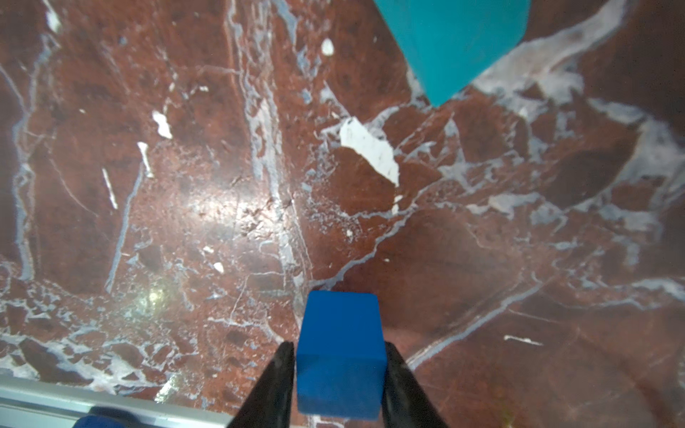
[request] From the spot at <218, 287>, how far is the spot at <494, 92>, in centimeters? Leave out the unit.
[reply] 12.7
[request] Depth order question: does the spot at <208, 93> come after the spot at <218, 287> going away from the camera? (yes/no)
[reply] No
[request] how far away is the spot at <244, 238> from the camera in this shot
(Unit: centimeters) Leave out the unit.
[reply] 9.9
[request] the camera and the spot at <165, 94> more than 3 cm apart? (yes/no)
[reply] Yes
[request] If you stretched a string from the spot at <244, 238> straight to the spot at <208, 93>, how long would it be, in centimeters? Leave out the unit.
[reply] 5.1
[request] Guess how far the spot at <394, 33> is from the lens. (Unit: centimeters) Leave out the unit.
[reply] 6.9
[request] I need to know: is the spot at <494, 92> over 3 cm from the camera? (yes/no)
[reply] Yes
